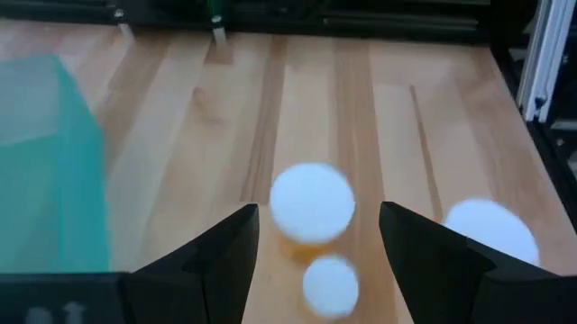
The spot at pixel (391, 77) sits deeper in the scene than the spot at pixel (132, 169), by 6.4 cm.
Looking through the camera, the spot at pixel (71, 42) is about 32.3 cm away.
Between the spot at pixel (424, 310) and the spot at pixel (177, 58), the object deeper in the scene is the spot at pixel (177, 58).
The distance from the camera to the spot at pixel (362, 135) is 26.0 cm.
The estimated distance from the spot at pixel (362, 135) to the spot at pixel (391, 77) is 8.6 cm.
The camera sees the spot at pixel (51, 145) at a depth of 24.9 cm.
The direct distance between the spot at pixel (71, 42) and the spot at pixel (132, 169) works out to 20.1 cm.
